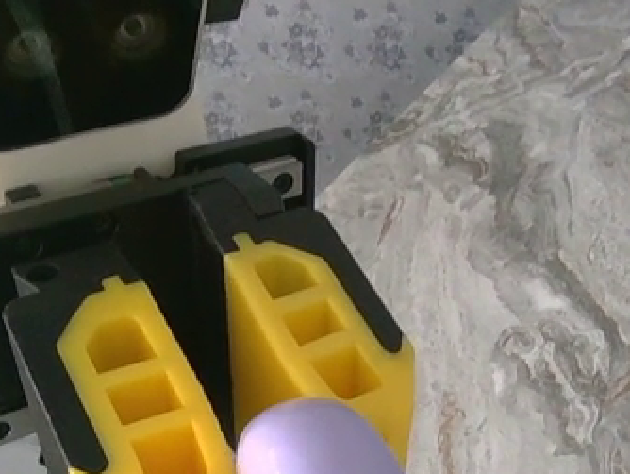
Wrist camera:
> what depth is the spot at <617, 267> at
(in inches) Digits only.
18.2
> Depth estimate for the spot at <387, 68>, please. (in inches) Digits only.
30.2
> Quick one: depth of the spot at <300, 380> (inches)? Digits only.
5.2
> Work out how far the spot at <608, 340> is from the camera's viewpoint. (in inches) Digits only.
17.1
> camera to the spot at <253, 253> longer than camera to the spot at <497, 384>? Yes or no?
No.
> Compute the depth of the spot at <244, 252> in camera coordinates. (in inches) Digits only.
5.8
> Between the spot at <300, 380> and the spot at <608, 340>, what's the distance (inches)? Digits only.
13.9
